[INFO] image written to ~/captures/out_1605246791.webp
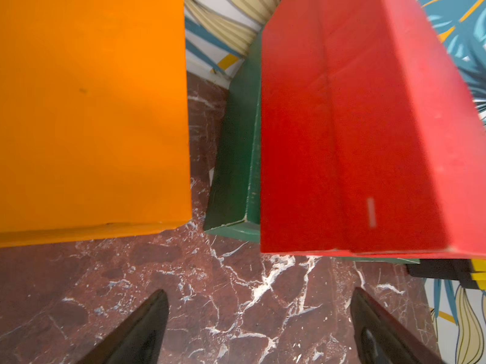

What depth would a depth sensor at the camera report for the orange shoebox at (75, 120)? 134 mm
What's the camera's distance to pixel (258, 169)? 193 mm
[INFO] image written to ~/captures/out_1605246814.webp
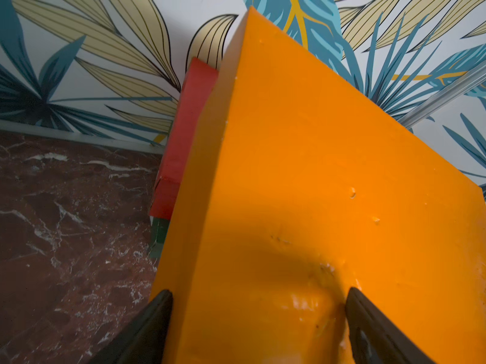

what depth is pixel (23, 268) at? 345 mm
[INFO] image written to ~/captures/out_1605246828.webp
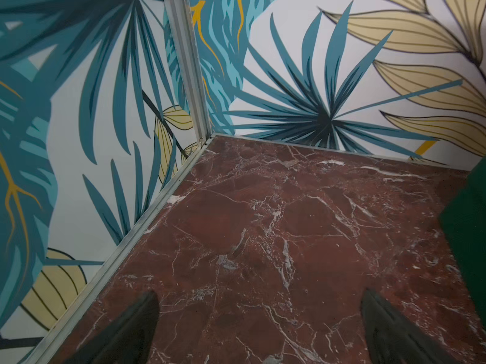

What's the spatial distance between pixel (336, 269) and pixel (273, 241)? 91 mm
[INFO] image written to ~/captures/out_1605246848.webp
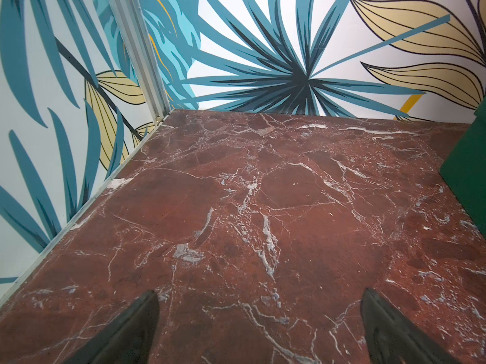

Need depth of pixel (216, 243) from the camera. 216 mm
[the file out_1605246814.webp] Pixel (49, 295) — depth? 344 mm
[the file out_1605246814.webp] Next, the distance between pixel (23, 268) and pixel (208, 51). 449 mm
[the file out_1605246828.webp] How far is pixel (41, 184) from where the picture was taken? 256 mm
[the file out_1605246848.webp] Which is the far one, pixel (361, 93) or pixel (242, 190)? pixel (361, 93)
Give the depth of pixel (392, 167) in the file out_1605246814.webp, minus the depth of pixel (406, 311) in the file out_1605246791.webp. -319 mm
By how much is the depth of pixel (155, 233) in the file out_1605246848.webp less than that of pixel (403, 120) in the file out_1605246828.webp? 167 mm
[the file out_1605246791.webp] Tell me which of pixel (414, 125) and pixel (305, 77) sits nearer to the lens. pixel (414, 125)
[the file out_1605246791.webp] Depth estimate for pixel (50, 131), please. 127 mm
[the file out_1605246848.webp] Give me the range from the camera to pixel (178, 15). 368 mm
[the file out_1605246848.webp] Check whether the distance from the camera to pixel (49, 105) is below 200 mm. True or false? false
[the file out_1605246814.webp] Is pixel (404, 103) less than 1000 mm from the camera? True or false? true
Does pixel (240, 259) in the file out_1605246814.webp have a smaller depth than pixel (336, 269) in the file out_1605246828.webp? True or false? true
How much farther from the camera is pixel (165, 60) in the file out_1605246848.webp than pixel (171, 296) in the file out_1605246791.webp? 183 mm
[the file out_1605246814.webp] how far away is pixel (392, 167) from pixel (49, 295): 491 mm
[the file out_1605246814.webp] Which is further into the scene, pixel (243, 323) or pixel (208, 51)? pixel (208, 51)
